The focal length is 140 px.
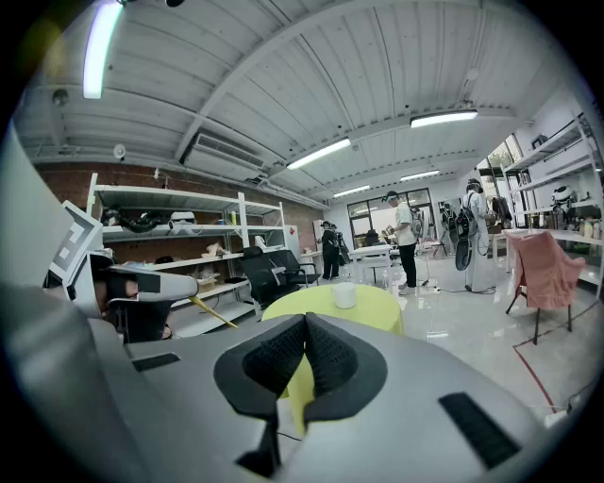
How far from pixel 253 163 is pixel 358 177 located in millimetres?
3460

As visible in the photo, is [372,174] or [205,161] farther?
[372,174]

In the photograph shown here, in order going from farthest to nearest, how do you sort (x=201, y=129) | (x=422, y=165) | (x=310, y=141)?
(x=422, y=165) > (x=310, y=141) > (x=201, y=129)

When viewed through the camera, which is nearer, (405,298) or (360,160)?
(405,298)

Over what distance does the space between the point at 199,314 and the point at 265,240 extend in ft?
7.418

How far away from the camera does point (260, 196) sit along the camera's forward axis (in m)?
3.777

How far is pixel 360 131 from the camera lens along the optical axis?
228.8cm

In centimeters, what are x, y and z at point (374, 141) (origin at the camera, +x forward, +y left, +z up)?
(273.7, -158.5, 234.5)

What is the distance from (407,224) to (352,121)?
210.2 centimetres

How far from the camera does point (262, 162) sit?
9.034 feet

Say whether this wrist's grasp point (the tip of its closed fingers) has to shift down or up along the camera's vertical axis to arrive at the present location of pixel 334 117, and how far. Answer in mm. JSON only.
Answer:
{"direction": "up", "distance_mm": 2250}

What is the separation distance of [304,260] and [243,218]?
2458 mm

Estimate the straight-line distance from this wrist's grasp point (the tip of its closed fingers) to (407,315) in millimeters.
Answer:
2196

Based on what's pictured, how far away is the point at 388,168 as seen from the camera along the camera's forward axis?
13.023 feet

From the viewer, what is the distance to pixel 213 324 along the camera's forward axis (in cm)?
178.1

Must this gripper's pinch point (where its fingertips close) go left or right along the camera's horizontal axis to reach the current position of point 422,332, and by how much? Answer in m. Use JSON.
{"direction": "right", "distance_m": 1.275}

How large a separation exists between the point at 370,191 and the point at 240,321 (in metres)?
6.196

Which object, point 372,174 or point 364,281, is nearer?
point 364,281

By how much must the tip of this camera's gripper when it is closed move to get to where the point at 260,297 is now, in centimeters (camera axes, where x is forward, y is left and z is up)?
(172.2, 60.4, -70.7)

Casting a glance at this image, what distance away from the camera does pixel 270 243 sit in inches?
141.41

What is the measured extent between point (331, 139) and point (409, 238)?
248.8 cm

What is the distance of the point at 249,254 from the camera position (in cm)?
220.4

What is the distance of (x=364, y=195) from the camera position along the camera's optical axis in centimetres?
564.2

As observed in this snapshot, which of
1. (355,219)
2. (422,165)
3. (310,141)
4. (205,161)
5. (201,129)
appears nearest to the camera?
(201,129)

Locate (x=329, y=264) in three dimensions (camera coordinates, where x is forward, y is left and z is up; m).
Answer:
(4.157, -0.707, -0.674)

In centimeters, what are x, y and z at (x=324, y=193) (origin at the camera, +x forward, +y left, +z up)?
(573.8, -75.8, 199.3)

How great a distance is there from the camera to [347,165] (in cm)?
387.9
